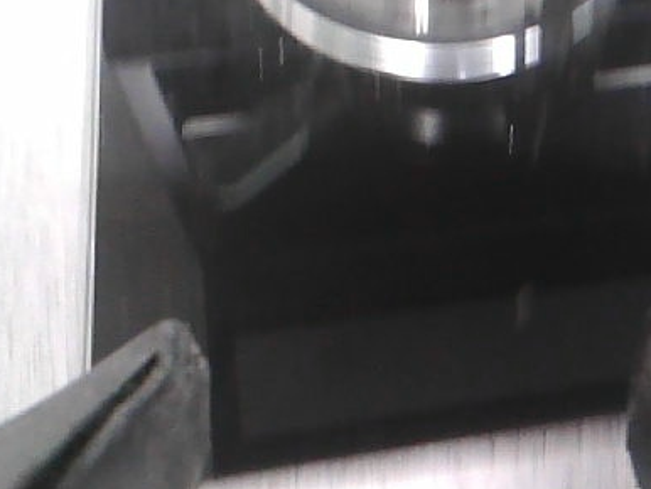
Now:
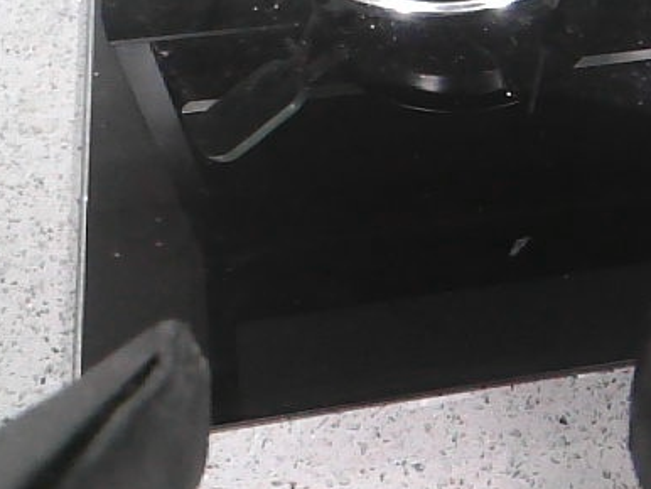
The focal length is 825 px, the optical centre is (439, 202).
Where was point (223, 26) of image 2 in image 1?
[229, 64]
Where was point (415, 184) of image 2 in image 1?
[421, 226]
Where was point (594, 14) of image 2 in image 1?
[598, 51]
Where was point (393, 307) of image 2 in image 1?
[399, 353]
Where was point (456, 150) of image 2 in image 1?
[461, 191]
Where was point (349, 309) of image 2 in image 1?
[356, 354]
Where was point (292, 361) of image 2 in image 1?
[299, 408]
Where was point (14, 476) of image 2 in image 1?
on the gripper
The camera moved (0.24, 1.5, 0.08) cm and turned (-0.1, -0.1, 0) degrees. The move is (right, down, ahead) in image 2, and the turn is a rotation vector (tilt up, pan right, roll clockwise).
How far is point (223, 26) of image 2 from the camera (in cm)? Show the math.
Match in image 1: (229, 64)
Lens distortion: small
Without the rotation = (229, 64) rotated by (0.1, 0.1, 0) degrees = (230, 63)
Shift in y = 63 - 26 = 37 px
Pixels from centre = 63 - 202 = -139 px
Depth = (focal length * move down - pixels from centre * move ahead) / shift = (825 * 1.5 - (-139) * 0.08) / 37 = (1237.5 - (-11.12)) / 37 = 1248.62 / 37 = 33.7 cm
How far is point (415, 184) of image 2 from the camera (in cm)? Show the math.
Match in image 1: (421, 226)
Lens distortion: small
Without the rotation = (421, 226) rotated by (0.1, 0.1, 0) degrees = (422, 225)
Shift in y = 225 - 184 = 41 px
Pixels from centre = 225 - 202 = 23 px
Depth = (focal length * move down - pixels from centre * move ahead) / shift = (825 * 1.5 - 23 * 0.08) / 41 = (1237.5 - 1.84) / 41 = 1235.66 / 41 = 30.1 cm
